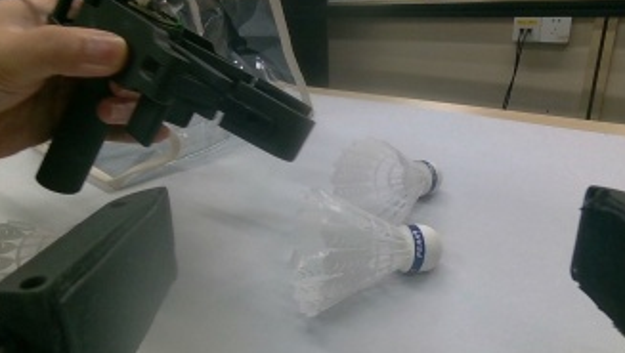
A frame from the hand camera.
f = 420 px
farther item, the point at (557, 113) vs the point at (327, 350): The point at (557, 113).
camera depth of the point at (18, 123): 22.8 cm.
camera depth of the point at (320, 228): 18.7 cm.
